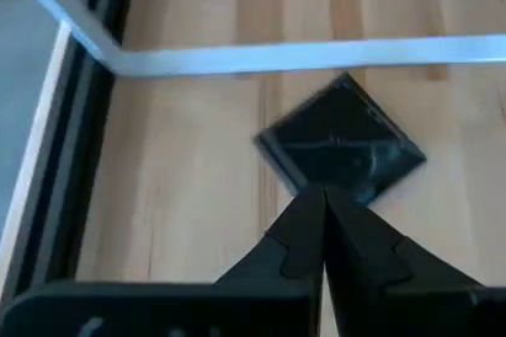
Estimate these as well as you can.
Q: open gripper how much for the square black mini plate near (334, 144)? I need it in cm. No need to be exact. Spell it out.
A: five centimetres
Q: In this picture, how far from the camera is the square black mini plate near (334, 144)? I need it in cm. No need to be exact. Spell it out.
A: eighteen centimetres
